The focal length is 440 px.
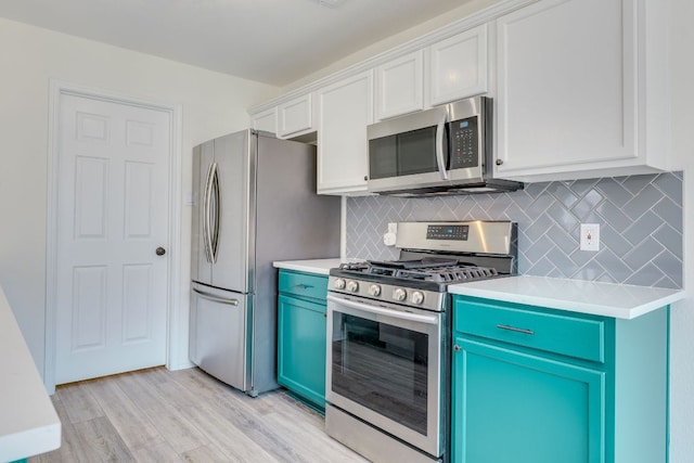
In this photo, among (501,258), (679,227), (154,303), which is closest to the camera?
(679,227)

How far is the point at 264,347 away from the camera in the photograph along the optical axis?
2.95 metres

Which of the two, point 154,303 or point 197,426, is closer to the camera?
point 197,426

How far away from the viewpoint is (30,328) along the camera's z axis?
9.43 ft

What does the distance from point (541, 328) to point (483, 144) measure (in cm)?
87

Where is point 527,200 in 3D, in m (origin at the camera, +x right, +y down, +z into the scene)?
(0.91, -0.16, 2.21)

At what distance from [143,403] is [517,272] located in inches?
93.5

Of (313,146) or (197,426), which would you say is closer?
(197,426)

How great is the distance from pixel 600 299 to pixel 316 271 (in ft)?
5.04

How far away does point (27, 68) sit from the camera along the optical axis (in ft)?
9.37

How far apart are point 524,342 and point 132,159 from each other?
2.99 metres

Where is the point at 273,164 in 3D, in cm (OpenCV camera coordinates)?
(-50, -46, 299)

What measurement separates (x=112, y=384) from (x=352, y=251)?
1944 millimetres

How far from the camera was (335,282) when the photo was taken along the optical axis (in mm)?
2344

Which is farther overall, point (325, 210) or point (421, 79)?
point (325, 210)

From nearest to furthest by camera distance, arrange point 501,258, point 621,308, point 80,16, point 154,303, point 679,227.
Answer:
1. point 621,308
2. point 679,227
3. point 501,258
4. point 80,16
5. point 154,303

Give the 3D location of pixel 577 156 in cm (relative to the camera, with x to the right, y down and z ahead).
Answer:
(91, -30, 175)

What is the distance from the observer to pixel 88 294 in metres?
3.16

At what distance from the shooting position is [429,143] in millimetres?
2238

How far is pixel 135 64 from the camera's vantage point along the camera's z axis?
328 cm

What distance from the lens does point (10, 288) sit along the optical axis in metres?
2.80

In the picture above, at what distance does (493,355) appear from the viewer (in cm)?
171

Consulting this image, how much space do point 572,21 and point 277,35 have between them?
1.88 m
